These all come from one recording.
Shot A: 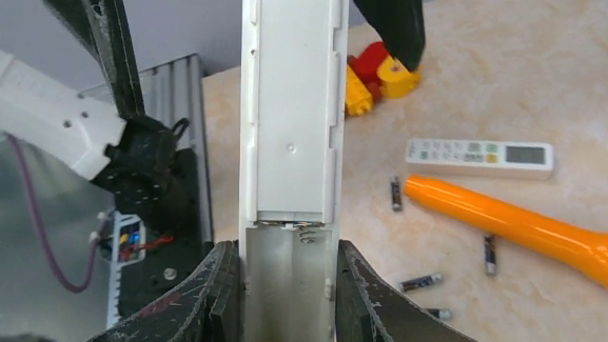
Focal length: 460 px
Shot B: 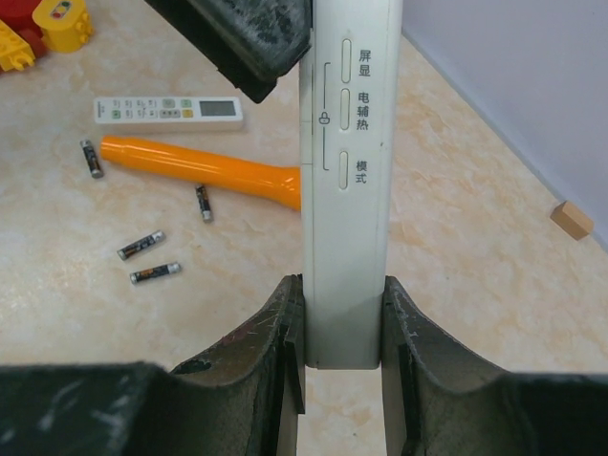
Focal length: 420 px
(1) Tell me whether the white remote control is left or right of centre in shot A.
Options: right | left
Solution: right
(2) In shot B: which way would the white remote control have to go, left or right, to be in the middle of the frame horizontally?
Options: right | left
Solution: right
